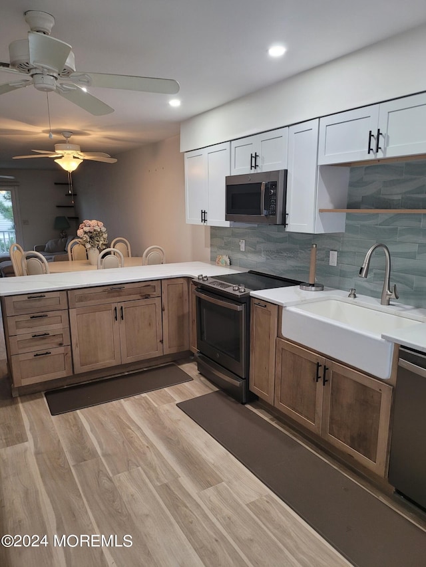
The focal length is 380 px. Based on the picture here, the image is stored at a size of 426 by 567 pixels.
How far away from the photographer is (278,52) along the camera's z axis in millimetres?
2322

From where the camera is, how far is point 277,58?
2.41 m

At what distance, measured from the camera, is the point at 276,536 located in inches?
71.1

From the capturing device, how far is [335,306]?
2.70 meters

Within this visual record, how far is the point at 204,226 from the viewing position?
4.57 meters

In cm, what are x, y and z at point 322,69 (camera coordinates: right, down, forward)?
(72, -140, 250)

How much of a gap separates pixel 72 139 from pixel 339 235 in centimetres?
417

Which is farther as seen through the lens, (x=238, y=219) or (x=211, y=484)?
(x=238, y=219)

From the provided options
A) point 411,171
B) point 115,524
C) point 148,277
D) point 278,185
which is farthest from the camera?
point 148,277

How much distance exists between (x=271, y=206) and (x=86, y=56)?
160 centimetres

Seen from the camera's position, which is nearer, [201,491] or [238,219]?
[201,491]

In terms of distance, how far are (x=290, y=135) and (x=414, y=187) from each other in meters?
0.95

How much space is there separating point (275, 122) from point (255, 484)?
248cm

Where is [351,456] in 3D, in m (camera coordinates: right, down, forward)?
(0.79, 0.98, 2.17)

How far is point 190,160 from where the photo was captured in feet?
13.4

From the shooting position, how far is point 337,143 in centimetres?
245

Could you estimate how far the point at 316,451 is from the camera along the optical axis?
95.8 inches

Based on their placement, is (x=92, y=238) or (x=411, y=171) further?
(x=92, y=238)

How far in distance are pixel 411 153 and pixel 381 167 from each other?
44cm

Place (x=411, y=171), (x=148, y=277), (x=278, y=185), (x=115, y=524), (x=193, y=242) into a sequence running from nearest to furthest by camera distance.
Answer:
(x=115, y=524) < (x=411, y=171) < (x=278, y=185) < (x=148, y=277) < (x=193, y=242)

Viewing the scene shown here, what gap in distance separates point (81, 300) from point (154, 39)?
201cm

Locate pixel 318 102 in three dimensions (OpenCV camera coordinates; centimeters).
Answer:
(70, -121, 255)

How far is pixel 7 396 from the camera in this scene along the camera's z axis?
124 inches
